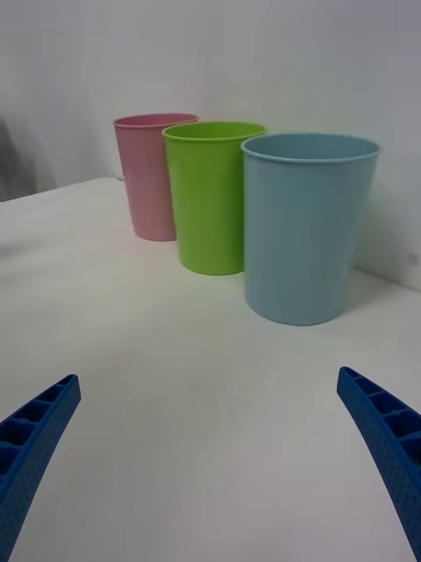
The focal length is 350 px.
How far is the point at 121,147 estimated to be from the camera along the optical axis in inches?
25.33

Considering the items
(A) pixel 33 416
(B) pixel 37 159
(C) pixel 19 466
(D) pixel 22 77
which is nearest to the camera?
(C) pixel 19 466

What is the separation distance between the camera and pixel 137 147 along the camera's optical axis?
616 millimetres

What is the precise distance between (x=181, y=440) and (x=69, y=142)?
1.242m

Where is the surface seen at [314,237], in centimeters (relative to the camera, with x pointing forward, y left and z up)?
(40.3, -12.6, 5.4)

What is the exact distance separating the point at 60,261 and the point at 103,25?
63.5 centimetres

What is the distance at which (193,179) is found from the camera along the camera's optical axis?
512mm

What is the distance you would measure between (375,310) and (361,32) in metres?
0.379

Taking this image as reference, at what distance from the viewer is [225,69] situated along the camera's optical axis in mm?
635

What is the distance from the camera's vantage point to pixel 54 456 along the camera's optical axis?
32.3 cm

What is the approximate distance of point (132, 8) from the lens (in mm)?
753

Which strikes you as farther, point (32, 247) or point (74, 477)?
point (32, 247)

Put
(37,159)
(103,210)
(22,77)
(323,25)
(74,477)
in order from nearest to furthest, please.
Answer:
(74,477) → (323,25) → (103,210) → (22,77) → (37,159)

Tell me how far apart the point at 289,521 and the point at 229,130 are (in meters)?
0.564

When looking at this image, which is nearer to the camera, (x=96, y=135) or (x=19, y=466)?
(x=19, y=466)

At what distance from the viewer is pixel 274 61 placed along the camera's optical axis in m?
0.560

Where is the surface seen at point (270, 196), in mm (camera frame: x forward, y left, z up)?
(394, -73, 100)

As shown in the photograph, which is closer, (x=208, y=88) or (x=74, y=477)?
(x=74, y=477)

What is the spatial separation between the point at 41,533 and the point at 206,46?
0.760 meters

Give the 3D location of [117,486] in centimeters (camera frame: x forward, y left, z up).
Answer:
(29.8, 7.8, -17.7)

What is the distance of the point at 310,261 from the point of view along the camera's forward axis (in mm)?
422

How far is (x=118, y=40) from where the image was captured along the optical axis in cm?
82.8

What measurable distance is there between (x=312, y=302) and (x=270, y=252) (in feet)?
0.295
